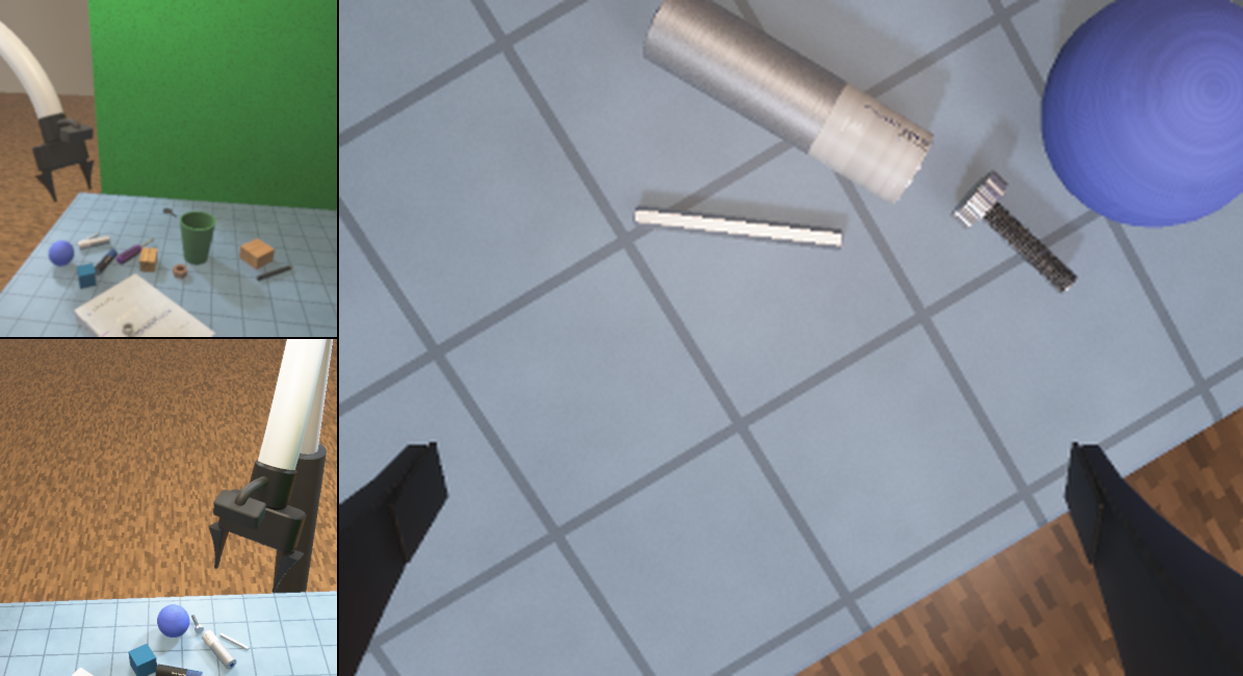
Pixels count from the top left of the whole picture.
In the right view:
The distance from the camera to the driver bit located at <736, 227> is 221 millimeters.
The lateral move that lines the hand up with the ball located at <1164, 105> is 74 millimeters to the right.
The battery located at <785, 94> is located 103 millimeters from the end effector's fingertips.
Horizontally, the driver bit located at <736, 227> is offset from the gripper to the left.
To be level with the bolt located at <1009, 229>, the gripper must still advance 99 millimeters.
